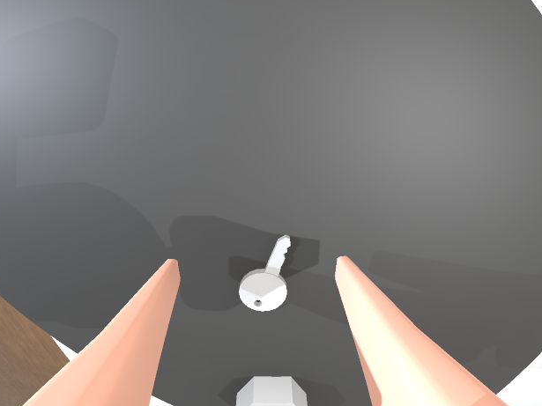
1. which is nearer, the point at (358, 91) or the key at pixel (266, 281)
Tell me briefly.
the point at (358, 91)
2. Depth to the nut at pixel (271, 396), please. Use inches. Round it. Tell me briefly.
Depth: 6 in.
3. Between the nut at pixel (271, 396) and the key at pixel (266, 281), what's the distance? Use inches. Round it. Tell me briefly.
Somewhere around 3 in.
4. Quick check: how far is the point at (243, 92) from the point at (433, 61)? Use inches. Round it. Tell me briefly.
3 in or so.
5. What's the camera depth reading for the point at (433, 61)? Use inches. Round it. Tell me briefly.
Estimated at 4 in.
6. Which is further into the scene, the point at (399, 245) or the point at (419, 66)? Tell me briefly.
The point at (399, 245) is the more distant one.
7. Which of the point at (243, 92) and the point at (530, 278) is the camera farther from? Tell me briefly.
The point at (530, 278) is the more distant one.
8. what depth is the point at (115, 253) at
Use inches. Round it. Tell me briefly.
Maybe 5 in.
